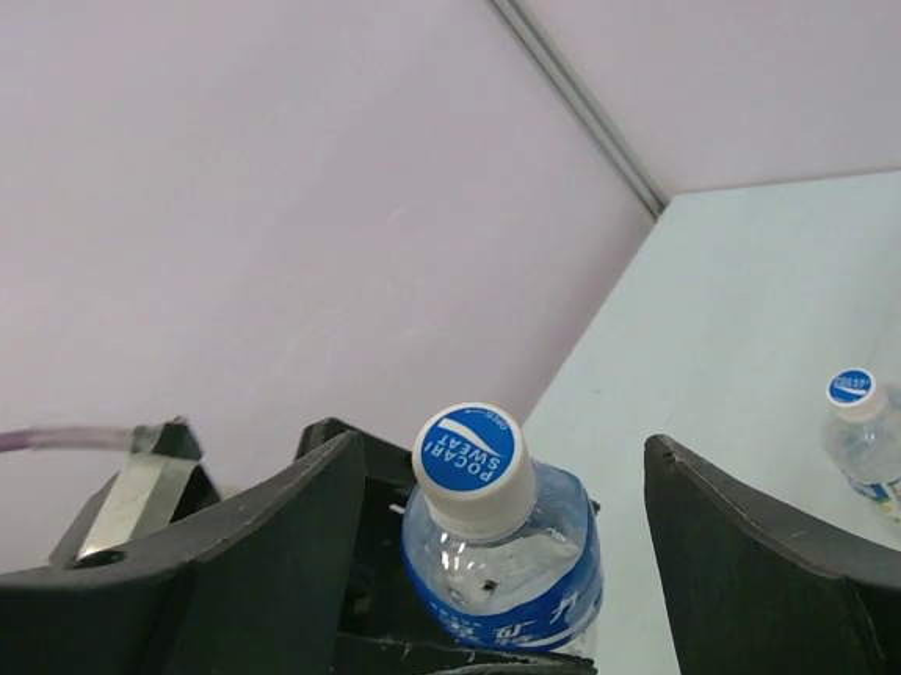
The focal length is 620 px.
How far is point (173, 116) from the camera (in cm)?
67.3
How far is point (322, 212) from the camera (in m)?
0.777
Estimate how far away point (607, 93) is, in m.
0.906
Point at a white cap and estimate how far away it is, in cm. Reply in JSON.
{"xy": [474, 469], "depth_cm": 15.6}
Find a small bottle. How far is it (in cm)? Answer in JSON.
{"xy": [887, 442], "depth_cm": 38.1}
